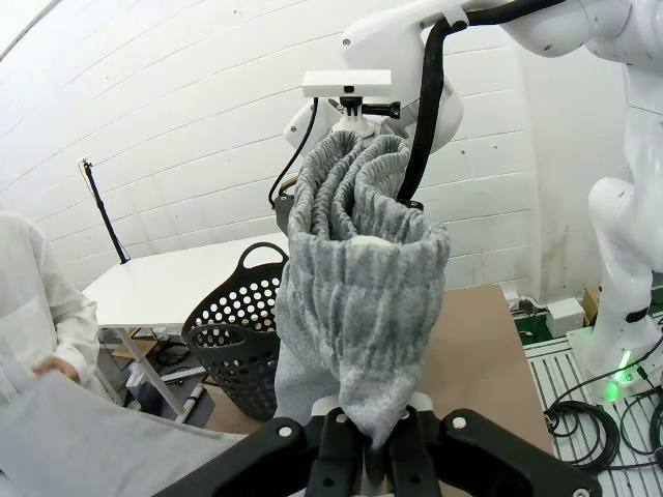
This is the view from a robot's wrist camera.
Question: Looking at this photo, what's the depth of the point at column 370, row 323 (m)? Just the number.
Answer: 0.10

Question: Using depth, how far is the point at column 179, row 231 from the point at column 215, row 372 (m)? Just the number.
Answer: 1.66

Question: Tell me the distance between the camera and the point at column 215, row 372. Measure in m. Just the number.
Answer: 0.55

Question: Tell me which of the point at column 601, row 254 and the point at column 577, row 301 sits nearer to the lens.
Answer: point at column 601, row 254

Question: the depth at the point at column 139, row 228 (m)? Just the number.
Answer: 2.08

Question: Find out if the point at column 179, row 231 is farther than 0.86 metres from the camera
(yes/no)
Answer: yes

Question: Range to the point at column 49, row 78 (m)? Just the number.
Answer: 1.70

